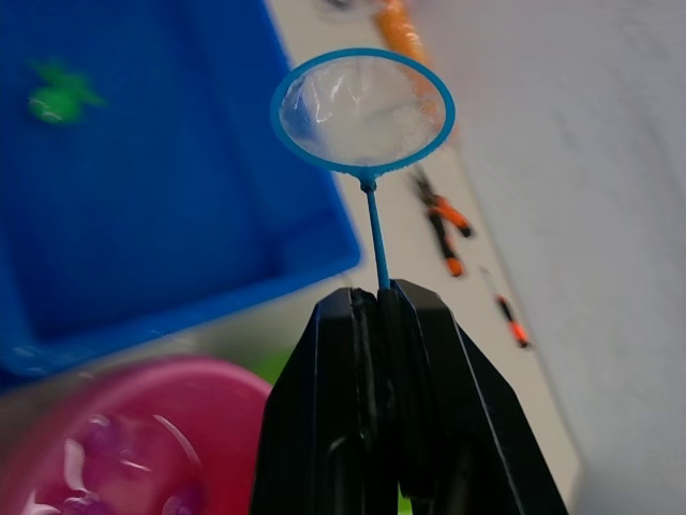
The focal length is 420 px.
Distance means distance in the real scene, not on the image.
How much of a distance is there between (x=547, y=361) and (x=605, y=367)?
8.2 centimetres

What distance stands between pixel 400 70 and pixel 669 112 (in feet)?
1.715

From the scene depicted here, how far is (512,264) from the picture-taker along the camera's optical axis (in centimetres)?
67.8

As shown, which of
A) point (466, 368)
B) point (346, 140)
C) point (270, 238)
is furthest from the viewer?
point (270, 238)

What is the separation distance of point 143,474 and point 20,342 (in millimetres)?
91

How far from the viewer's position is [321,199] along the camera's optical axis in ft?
0.912

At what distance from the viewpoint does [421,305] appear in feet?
0.244

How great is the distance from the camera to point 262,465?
5.7cm

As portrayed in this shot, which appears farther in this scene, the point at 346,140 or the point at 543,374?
the point at 543,374

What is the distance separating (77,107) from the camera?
0.246 m

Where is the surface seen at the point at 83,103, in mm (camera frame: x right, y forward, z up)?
(-155, 250, 90)

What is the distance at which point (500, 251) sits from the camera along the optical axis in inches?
26.93

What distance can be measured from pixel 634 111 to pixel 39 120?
2.122 ft

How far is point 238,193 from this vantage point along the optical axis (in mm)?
309

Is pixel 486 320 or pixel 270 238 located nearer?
pixel 270 238

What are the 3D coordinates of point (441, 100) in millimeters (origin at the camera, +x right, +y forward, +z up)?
(44, 187, 69)

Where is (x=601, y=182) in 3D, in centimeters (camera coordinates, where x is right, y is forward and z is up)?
(36.4, 58.7, 10.1)

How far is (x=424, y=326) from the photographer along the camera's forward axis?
2.72 inches

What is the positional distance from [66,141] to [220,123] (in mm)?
104

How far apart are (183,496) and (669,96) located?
66.6cm

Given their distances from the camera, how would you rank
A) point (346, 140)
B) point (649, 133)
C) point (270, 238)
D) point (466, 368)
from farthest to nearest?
point (649, 133) → point (270, 238) → point (346, 140) → point (466, 368)

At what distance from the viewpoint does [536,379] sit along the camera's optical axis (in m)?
0.658

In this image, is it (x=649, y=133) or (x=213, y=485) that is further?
(x=649, y=133)
